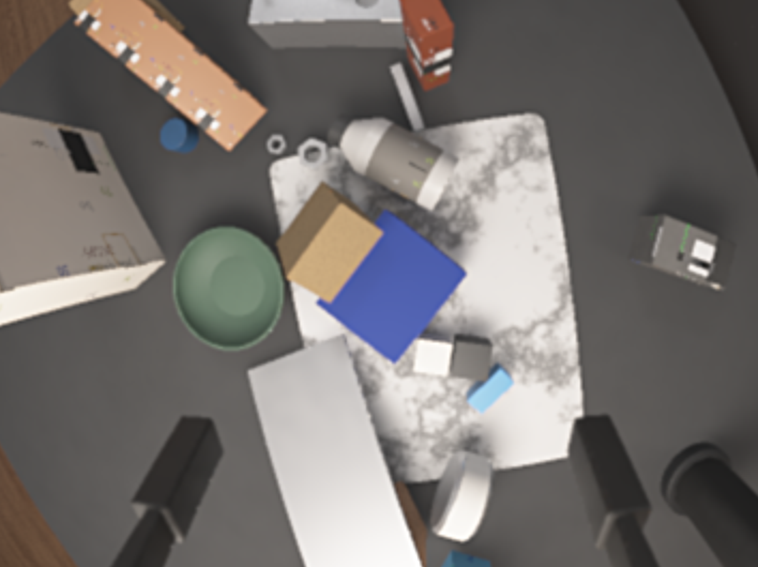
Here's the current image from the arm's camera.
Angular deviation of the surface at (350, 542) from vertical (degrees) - 65°
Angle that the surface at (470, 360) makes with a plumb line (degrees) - 90°
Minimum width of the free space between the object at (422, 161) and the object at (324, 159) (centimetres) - 0.8 centimeters
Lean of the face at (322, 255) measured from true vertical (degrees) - 61°
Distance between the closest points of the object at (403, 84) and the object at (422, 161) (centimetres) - 0.8 centimeters
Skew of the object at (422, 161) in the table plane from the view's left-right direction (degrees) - 27°
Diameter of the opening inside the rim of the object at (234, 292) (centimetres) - 11.2 centimeters
